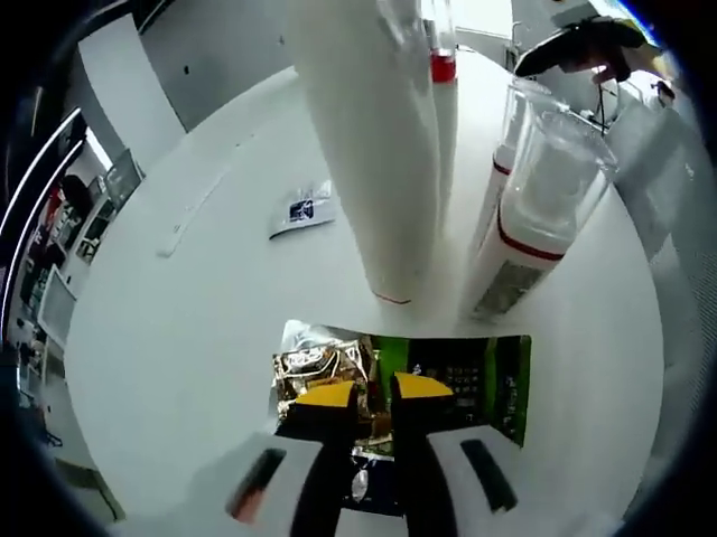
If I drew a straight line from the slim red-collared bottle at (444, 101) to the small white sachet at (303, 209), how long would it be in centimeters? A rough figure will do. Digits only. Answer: 17
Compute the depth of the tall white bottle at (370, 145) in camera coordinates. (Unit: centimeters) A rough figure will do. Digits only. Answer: 5
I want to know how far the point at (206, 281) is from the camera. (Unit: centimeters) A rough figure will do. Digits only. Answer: 19
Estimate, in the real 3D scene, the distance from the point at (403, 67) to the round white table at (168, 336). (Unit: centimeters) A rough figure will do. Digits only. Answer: 26
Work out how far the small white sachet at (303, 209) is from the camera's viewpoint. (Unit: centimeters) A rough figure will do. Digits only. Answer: 21
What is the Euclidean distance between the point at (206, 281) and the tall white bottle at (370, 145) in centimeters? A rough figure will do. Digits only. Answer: 21
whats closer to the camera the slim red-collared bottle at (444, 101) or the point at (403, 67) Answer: point at (403, 67)
